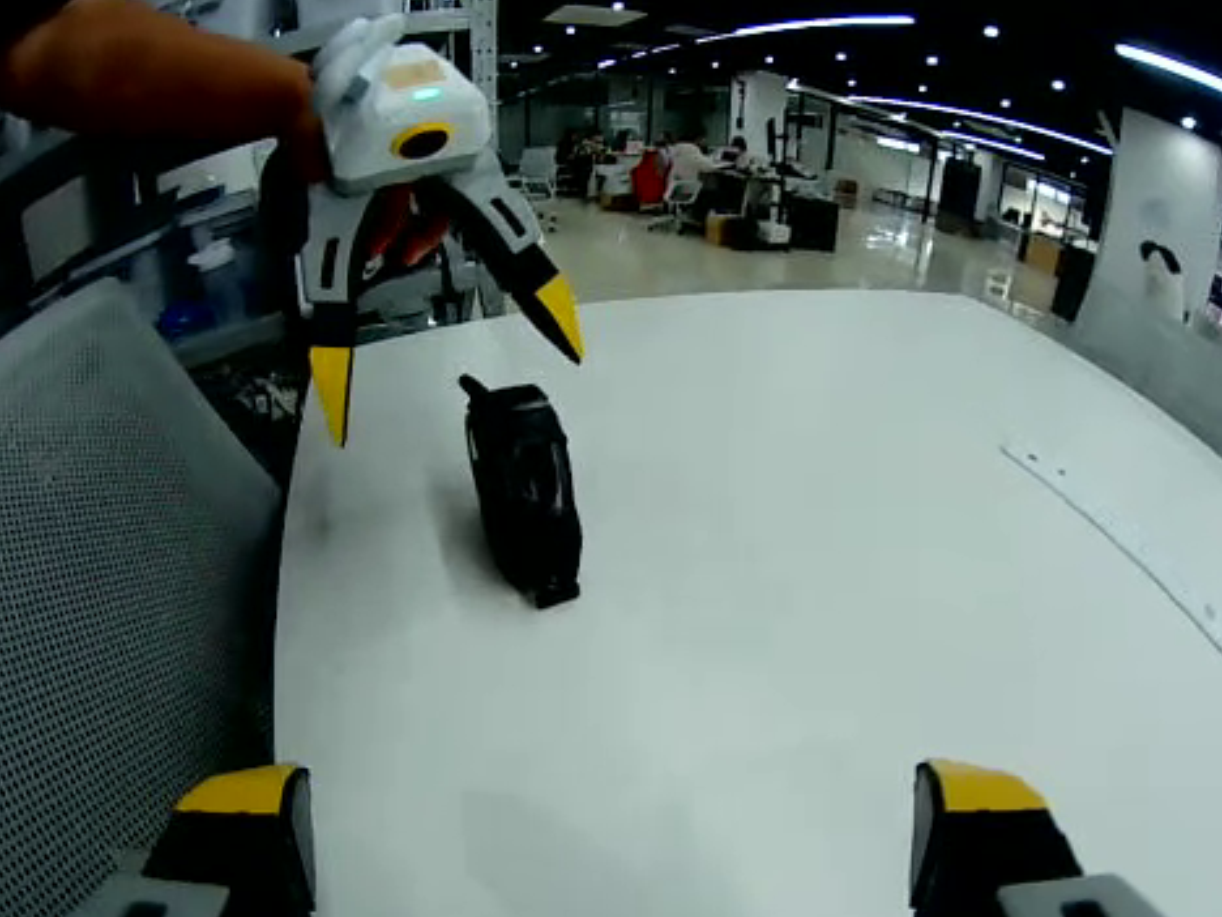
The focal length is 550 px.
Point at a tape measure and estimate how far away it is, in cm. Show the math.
Position in the image: (523, 492)
Endpoints: (509, 388), (541, 608)
Size in the image = √((541 - 509)² + (608 - 388)²) = 222 px
Actual size ≈ 11.2 cm
Distance = focal length · actual size / size in the image = 550 · 11.2 / 222 = 27.7 cm
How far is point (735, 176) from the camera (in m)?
3.982
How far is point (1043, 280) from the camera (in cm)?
387.4
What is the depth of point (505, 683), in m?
0.237
